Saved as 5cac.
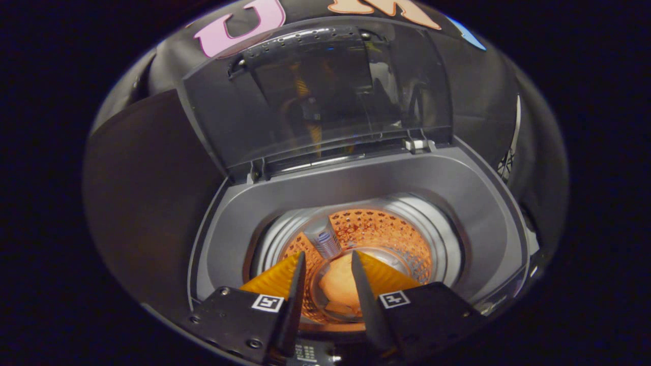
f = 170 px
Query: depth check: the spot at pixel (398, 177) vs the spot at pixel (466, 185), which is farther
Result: The spot at pixel (398, 177).
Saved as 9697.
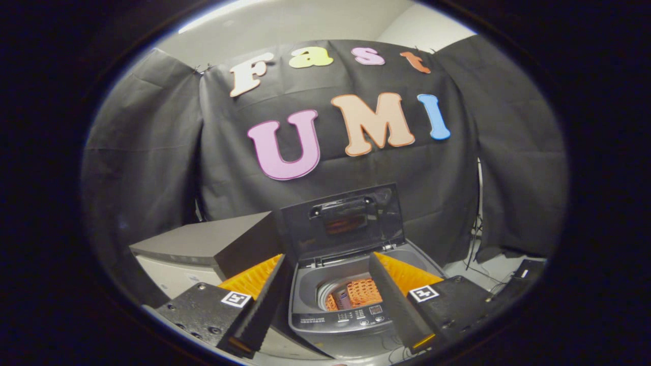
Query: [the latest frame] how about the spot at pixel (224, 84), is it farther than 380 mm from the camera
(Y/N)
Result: Y.
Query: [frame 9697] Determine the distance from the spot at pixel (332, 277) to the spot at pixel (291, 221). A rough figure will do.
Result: 232 mm.
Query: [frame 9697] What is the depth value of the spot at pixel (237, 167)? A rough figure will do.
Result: 642 mm.
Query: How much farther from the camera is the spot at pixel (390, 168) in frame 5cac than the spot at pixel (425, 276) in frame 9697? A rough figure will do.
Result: 114 mm.
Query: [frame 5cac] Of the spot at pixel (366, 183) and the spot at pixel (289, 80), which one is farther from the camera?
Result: The spot at pixel (366, 183).
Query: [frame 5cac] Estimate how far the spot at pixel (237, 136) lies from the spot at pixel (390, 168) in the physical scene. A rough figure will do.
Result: 212 mm.
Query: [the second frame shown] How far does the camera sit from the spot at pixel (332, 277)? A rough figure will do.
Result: 439 mm.
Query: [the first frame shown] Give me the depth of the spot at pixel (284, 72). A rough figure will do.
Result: 138 mm.
